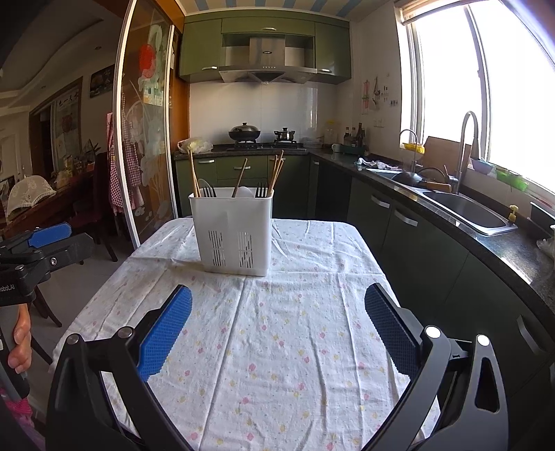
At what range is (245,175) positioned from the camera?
192.5 cm

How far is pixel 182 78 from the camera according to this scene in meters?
1.646

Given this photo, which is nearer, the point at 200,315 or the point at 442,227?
the point at 200,315

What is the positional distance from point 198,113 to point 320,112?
55.73 inches

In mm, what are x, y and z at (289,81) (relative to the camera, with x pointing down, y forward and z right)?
(-1678, 2014, 152)

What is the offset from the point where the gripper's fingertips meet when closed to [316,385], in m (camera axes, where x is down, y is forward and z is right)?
(0.153, 0.076, 0.048)

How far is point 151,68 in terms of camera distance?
1038 millimetres

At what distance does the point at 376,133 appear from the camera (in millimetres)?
1627

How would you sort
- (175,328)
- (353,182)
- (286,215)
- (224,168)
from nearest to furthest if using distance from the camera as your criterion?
(175,328) < (353,182) < (224,168) < (286,215)

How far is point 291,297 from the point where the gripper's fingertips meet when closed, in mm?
239

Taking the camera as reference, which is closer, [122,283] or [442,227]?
[122,283]

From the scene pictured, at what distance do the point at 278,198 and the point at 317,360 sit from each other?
1.890 m

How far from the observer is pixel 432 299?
1.694 ft

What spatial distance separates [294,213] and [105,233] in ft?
6.207

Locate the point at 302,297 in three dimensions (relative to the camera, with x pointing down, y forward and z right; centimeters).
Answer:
(11.7, 35.3, 4.6)

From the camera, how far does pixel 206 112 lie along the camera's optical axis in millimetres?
2076

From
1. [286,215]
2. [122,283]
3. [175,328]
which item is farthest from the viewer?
[286,215]

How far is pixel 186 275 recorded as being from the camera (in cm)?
39.4

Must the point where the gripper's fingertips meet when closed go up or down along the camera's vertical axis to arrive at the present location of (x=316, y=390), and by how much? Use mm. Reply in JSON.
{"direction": "down", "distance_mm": 156}

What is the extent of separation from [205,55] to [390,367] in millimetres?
2432

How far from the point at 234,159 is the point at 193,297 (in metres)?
1.696

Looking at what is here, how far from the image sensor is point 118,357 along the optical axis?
49 millimetres

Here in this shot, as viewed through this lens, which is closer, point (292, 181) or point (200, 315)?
point (200, 315)

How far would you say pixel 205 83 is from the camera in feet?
6.292

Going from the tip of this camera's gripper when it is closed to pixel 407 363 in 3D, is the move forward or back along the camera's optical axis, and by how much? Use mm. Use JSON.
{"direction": "back", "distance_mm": 70}

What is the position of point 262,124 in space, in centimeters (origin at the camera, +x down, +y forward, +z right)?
(-118.5, 221.5, -15.1)

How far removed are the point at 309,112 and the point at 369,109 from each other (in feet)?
2.585
